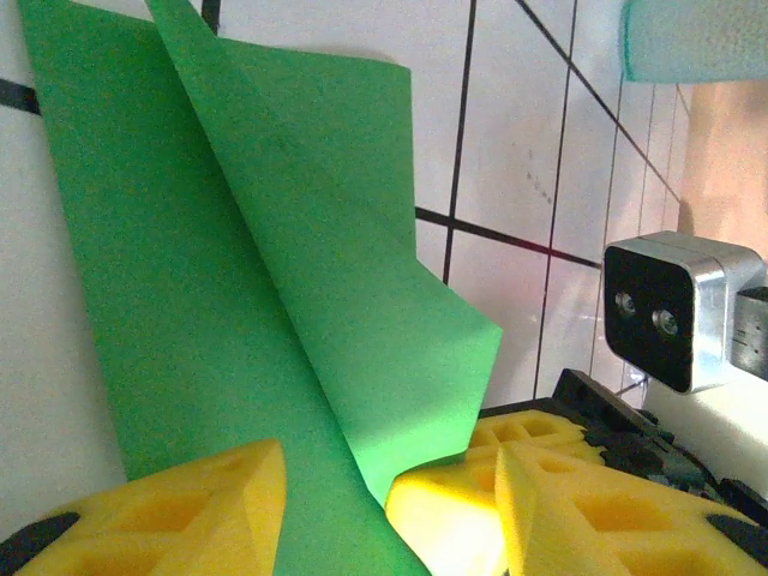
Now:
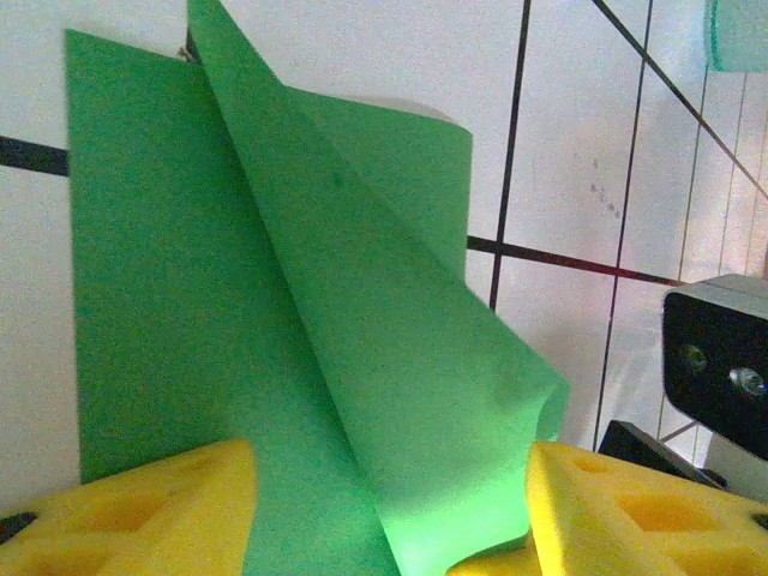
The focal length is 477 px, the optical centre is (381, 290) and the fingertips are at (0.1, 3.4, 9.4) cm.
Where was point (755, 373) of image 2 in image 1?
[670, 315]
